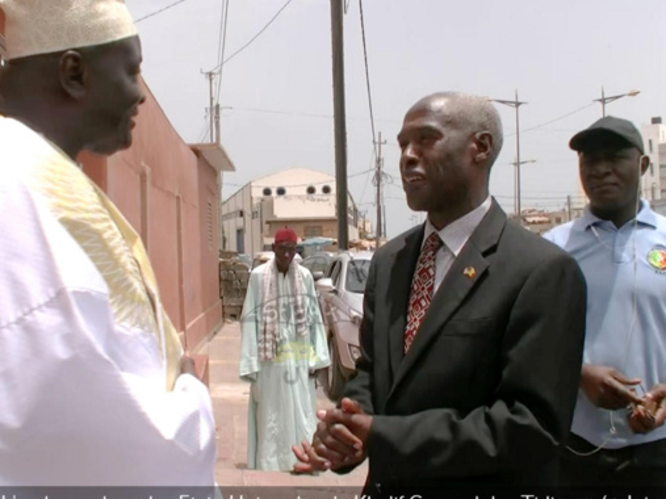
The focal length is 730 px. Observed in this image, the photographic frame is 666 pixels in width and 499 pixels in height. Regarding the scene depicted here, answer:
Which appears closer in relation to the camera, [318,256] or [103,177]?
[103,177]

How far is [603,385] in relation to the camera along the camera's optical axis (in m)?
2.28

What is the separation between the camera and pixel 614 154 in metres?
2.47

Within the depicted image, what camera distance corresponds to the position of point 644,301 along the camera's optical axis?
2.39 metres

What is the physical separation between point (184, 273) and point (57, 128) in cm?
903

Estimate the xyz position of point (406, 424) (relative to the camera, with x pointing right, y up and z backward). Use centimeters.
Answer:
(17, -41, -170)

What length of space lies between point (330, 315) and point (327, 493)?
459cm

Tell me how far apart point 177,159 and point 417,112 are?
8.60 metres

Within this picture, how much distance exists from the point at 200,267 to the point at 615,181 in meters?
10.6

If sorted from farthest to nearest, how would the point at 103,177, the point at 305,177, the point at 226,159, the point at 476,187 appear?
1. the point at 305,177
2. the point at 226,159
3. the point at 103,177
4. the point at 476,187

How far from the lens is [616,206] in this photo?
250 centimetres

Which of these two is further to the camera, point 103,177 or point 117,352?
point 103,177

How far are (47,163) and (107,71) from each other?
0.78 feet

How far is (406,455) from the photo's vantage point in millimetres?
1690

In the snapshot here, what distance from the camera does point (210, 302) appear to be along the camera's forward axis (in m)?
14.4

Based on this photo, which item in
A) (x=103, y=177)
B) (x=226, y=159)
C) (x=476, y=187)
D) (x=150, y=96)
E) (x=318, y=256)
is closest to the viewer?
(x=476, y=187)

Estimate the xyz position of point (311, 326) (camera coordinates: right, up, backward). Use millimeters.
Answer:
(-162, -588, -5579)

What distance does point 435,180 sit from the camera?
1926 millimetres

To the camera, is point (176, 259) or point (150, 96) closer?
point (150, 96)

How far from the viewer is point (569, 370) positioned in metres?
1.77

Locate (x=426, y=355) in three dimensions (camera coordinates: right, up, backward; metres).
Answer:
(0.22, -0.26, -1.78)

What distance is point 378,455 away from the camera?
1.71m

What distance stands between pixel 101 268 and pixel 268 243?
164 feet
